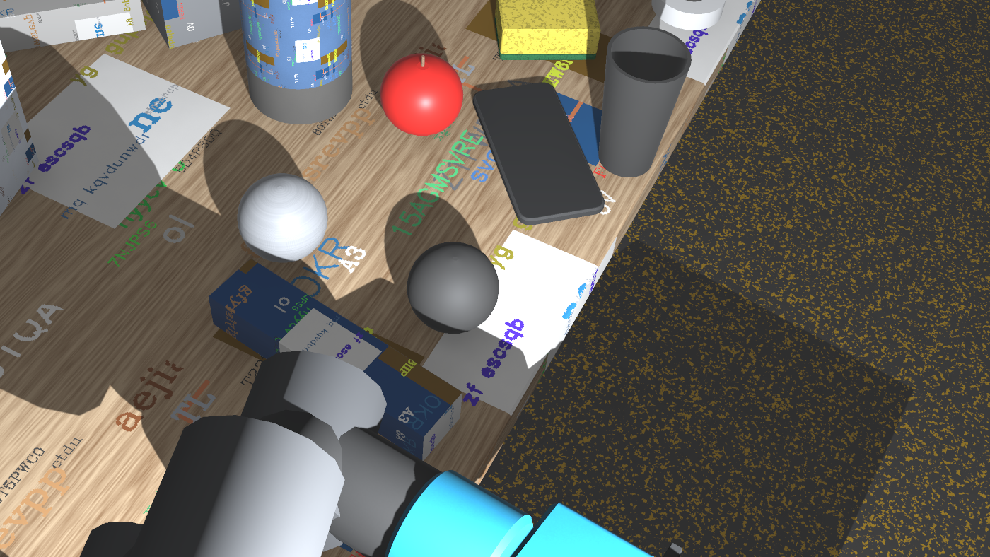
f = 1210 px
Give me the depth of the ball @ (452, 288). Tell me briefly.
Its depth is about 84.0 centimeters.

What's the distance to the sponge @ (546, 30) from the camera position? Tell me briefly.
The camera is 105.5 centimeters from the sponge @ (546, 30).

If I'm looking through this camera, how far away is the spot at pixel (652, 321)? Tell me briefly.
Close to 178.8 centimeters.

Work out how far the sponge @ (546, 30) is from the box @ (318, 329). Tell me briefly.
37.3 centimeters

